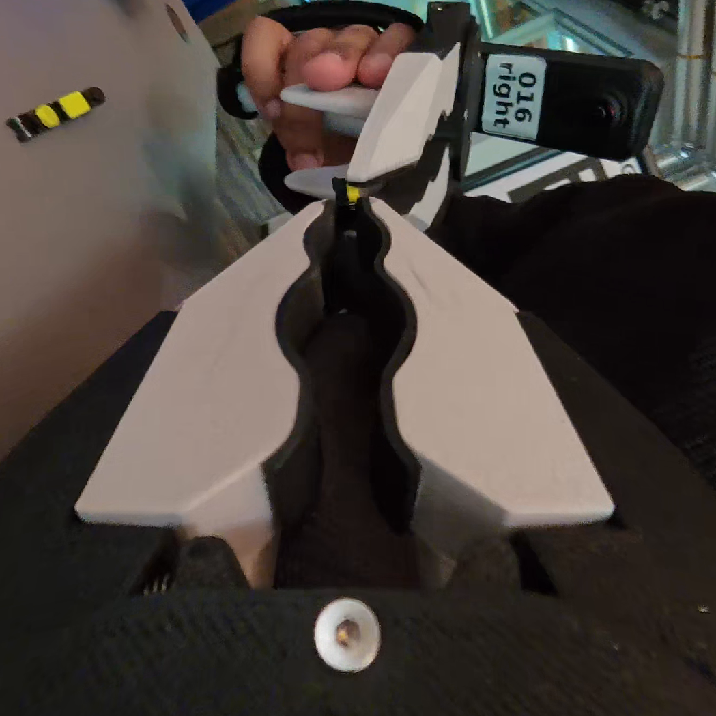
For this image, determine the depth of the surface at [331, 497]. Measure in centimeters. 24.8 centimeters.
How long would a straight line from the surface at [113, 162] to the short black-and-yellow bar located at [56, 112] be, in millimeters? 46 millimeters.
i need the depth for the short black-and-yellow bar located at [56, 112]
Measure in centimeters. 19.3 centimeters.
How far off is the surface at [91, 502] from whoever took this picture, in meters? 0.069 meters.
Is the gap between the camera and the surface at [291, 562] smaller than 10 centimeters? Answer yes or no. No.
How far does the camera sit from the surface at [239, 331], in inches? 3.6 inches.
